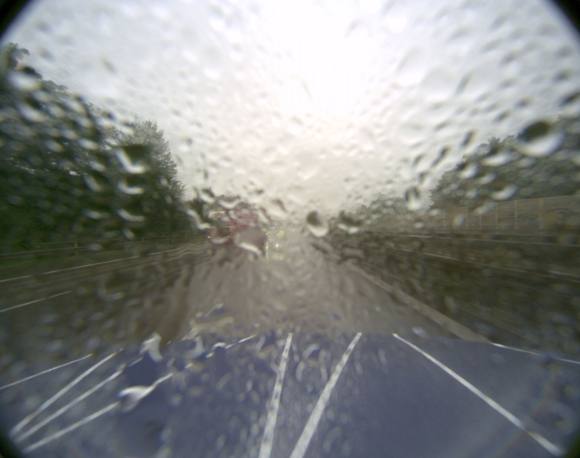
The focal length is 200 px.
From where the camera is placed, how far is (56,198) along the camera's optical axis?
17.0m

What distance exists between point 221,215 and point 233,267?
47.9 ft

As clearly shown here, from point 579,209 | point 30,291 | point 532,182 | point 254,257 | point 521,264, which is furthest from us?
point 532,182

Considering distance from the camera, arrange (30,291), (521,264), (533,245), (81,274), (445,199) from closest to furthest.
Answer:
(521,264)
(533,245)
(30,291)
(81,274)
(445,199)

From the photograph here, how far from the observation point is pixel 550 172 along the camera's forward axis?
2126 centimetres

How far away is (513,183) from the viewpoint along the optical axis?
79.8 ft

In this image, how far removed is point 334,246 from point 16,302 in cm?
1547

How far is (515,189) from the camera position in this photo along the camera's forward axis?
23.3 meters

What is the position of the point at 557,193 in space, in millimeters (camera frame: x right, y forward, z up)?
(26847, 20557, 3828)

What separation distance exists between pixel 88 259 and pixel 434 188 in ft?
209

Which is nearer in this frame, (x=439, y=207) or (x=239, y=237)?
(x=239, y=237)

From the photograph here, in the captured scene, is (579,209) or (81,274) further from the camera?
(579,209)

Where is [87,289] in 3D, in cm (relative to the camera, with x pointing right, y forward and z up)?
(-617, 616, -175)

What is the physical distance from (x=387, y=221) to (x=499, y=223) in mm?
39410

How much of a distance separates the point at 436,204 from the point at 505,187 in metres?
25.4

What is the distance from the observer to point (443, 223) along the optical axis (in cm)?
3204

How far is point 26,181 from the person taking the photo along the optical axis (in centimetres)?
1466

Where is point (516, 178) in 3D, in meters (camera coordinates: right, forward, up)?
(27.46, 24.79, 6.38)

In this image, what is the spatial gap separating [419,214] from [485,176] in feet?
35.1

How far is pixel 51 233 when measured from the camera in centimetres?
1617

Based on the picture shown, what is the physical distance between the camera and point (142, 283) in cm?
672

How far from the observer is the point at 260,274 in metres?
7.53
